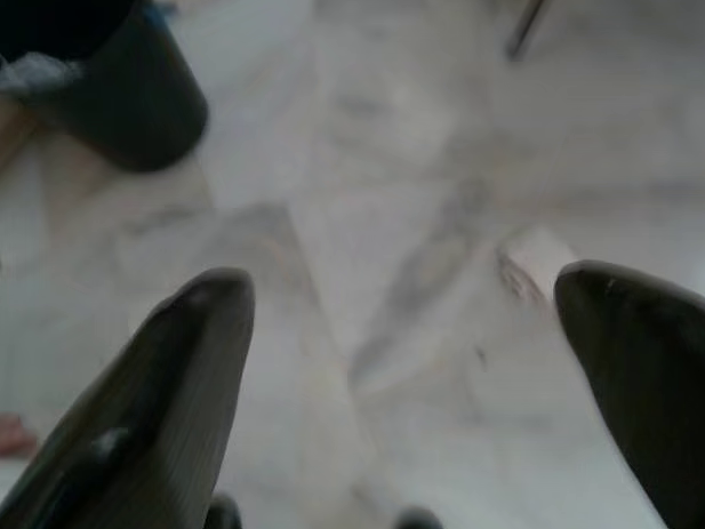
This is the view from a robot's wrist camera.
Does pixel 358,195 lie beyond 55 inches of the camera? True or false?
false
If you measured from the camera, would pixel 377,518 or pixel 670,177 be closer?
pixel 377,518
how far pixel 358,195 from pixel 352,193
Use inches.
0.4 inches
